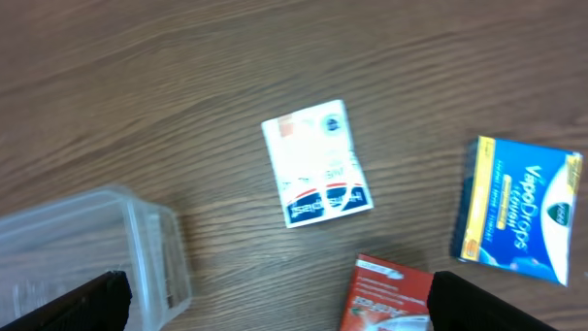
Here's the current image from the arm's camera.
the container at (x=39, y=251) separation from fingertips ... 39.0 cm
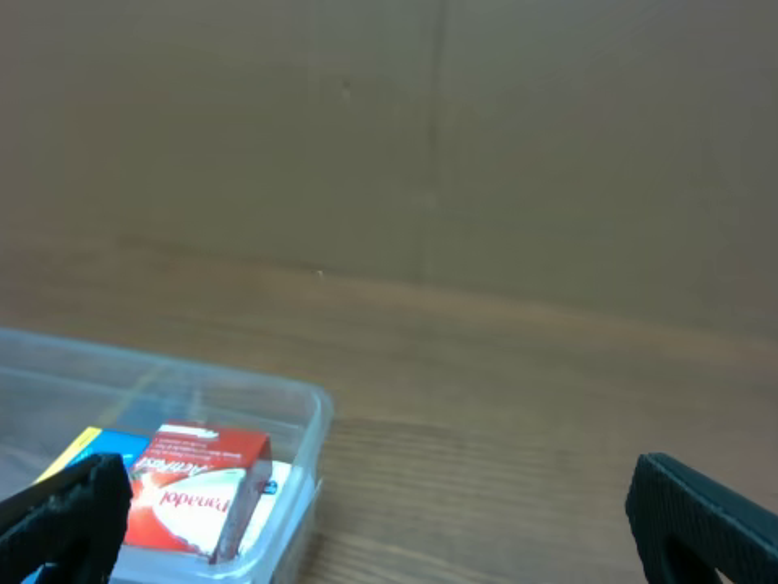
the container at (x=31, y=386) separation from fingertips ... 38.2 cm
